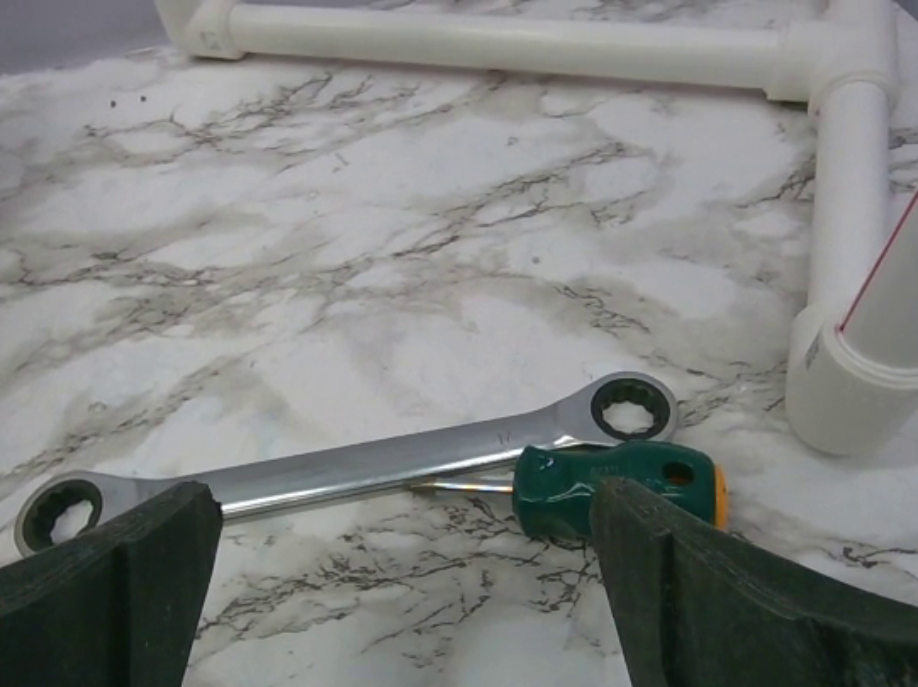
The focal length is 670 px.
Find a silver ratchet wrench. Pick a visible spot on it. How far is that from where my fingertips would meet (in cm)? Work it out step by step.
Where the fingertips would meet: pixel (403, 499), depth ≈ 14.9 cm
Silver ratchet wrench: pixel (296, 482), depth ≈ 23.5 cm
Forward = object depth - fingertip depth = 23.5 - 14.9 = 8.6 cm
Right of the fingertips ≈ -4.1 cm
Down from the fingertips ≈ 0.6 cm
Distance = √(forward² + right² + down²) = √(8.6² + (-4.1)² + 0.6²) = 9.5 cm
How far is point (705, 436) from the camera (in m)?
0.229
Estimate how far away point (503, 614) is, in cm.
20.4
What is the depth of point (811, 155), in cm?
30.0
